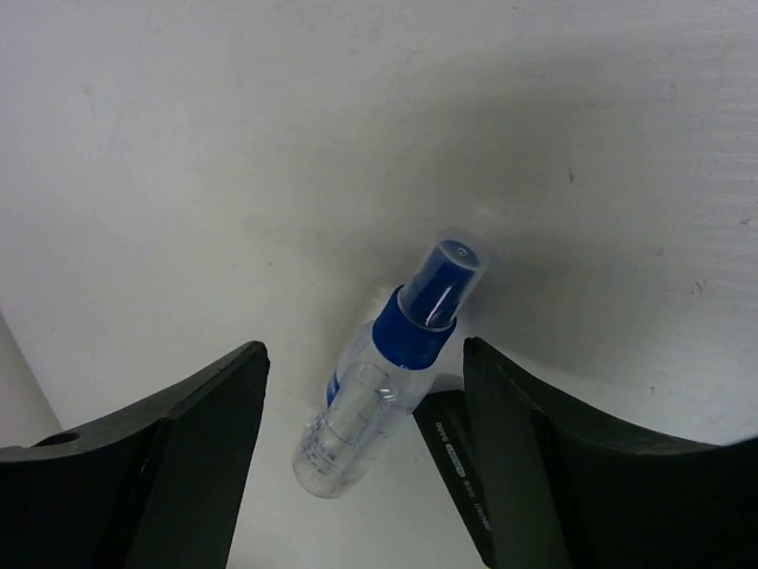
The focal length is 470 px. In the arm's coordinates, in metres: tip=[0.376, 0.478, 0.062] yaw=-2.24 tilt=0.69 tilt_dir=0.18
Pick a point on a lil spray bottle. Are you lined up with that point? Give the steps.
Lil spray bottle: at (385, 379)
Where the gripper would land if lowered straight down: (364, 348)
Offset right in the picture ≈ 0.008 m
Offset up in the picture ≈ -0.009 m
Picture right, in the arm's axes = (cos(yaw), sin(yaw)) = (cos(-2.24), sin(-2.24)) = (-0.620, -0.784)
Picture up, in the arm's axes = (-sin(yaw), cos(yaw)) = (0.784, -0.620)
Move = offset right * picture right + offset up * picture up = 0.008 * (-0.620, -0.784) + (-0.009) * (0.784, -0.620) = (-0.012, -0.001) m
New position = tip + move = (0.376, 0.478) + (-0.012, -0.001) = (0.364, 0.477) m
Distance to move = sqrt((-0.012)^2 + (-0.001)^2) = 0.012 m
Lined up (within 0.02 m)? 0.012 < 0.02, so yes
